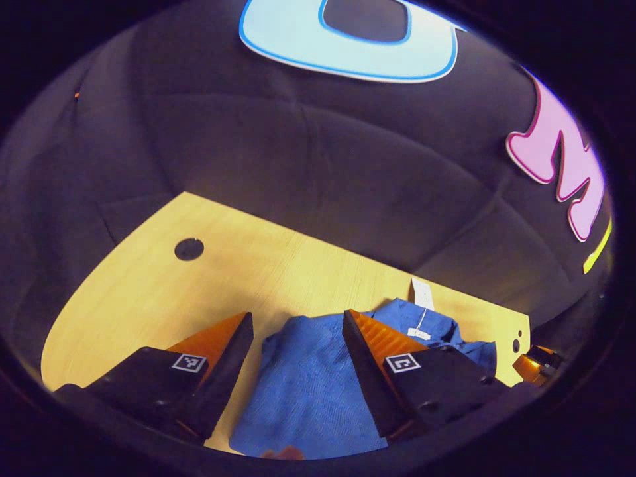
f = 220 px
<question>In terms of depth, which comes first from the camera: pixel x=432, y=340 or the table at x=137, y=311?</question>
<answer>table at x=137, y=311</answer>
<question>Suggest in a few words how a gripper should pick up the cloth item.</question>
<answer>Pinch a raised fold and lift gently.</answer>
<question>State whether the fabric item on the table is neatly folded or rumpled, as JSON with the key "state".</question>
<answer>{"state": "rumpled"}</answer>
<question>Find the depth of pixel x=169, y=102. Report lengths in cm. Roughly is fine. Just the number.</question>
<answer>26</answer>
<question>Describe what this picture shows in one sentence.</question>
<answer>A gripper with black and orange fingers is over a piece of blue fabric on a light wooden table, with a dark backdrop carrying big colourful letters behind it.</answer>
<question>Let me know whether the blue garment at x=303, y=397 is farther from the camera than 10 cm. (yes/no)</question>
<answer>Yes</answer>
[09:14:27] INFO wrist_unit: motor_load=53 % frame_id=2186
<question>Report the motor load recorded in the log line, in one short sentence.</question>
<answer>The motor load is 53 %.</answer>
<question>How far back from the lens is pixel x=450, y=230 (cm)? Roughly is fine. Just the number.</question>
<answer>34</answer>
